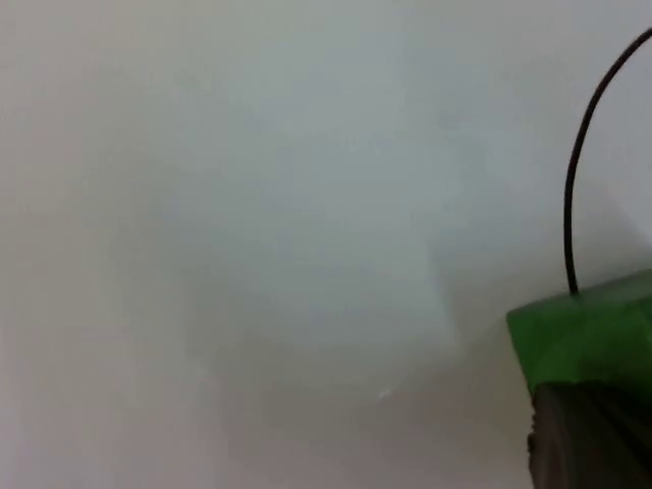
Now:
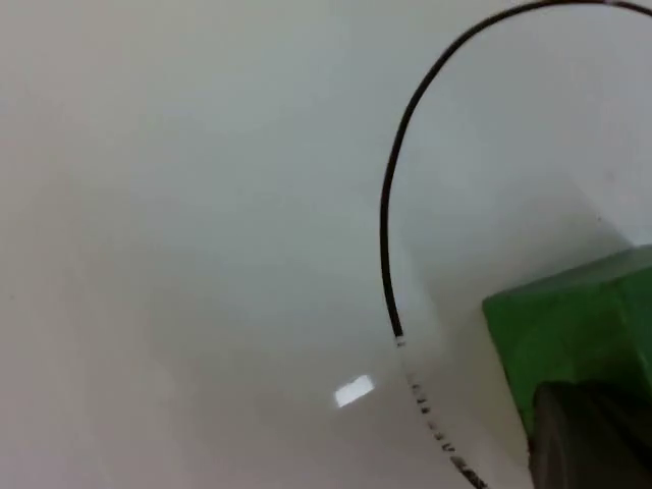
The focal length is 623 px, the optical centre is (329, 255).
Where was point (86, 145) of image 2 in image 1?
[290, 109]
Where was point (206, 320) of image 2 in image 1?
[390, 282]
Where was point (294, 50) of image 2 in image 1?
[483, 32]
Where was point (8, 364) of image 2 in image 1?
[215, 305]
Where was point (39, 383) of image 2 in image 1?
[241, 325]
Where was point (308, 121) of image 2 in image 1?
[492, 101]
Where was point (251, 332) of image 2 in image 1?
[430, 298]
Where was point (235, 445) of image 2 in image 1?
[413, 403]
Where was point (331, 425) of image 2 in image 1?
[502, 394]
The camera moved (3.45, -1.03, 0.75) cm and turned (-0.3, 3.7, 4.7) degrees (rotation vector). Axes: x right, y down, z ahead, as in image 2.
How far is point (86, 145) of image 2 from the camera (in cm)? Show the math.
In image 1: (290, 109)
Lens distortion: small
Without the rotation = (290, 109) rotated by (0.3, -3.7, -4.7) degrees = (237, 110)
Parallax in x = 237 − 86 = 151 px
Pixels from centre = 237 − 329 = -92 px
Depth = (focal length × move right − pixels from centre × move ahead) ÷ parallax = (623 × 3.45 − (-92) × 0.75) ÷ 151 = (2149.35 − (-69)) ÷ 151 = 2218.35 ÷ 151 = 14.7 cm
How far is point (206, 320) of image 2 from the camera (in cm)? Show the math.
In image 1: (390, 282)
Lens distortion: small
Without the rotation = (390, 282) rotated by (0.3, -3.7, -4.7) degrees = (351, 275)
Parallax in x = 351 − 206 = 145 px
Pixels from centre = 351 − 329 = 22 px
Depth = (focal length × move right − pixels from centre × move ahead) ÷ parallax = (623 × 3.45 − 22 × 0.75) ÷ 145 = (2149.35 − 16.5) ÷ 145 = 2132.85 ÷ 145 = 14.7 cm
